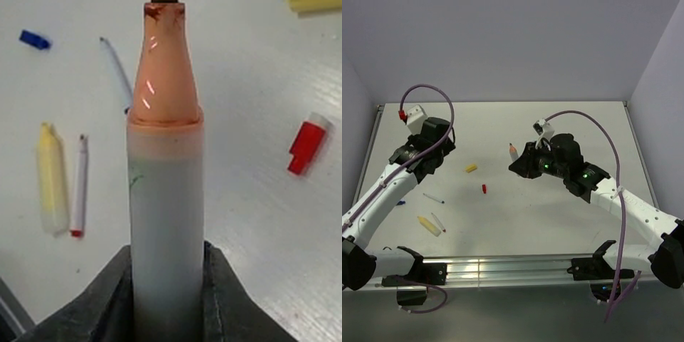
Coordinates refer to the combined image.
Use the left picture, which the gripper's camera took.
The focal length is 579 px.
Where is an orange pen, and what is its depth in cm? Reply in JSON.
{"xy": [164, 177], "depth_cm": 10.5}
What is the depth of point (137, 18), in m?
0.491
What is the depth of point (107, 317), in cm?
9.5
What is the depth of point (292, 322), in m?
0.362
